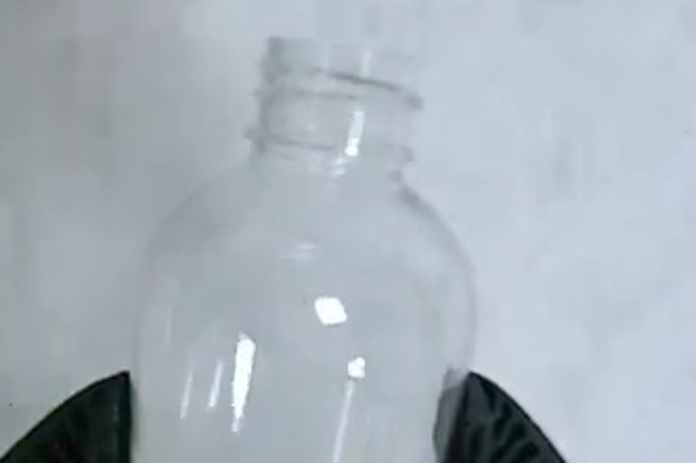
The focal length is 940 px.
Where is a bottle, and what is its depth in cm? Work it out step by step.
Location: (307, 332)
Endpoints: (135, 413), (436, 456)
Apparent span = sqrt((436 - 135)**2 + (456 - 413)**2) = 304 px
Real span ~ 4.3 cm
Distance = focal length * real span / apparent span = 940 * 4.3 / 304 = 13.3 cm
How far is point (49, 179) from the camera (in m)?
0.18
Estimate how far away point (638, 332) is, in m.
0.18
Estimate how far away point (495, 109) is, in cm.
17.2
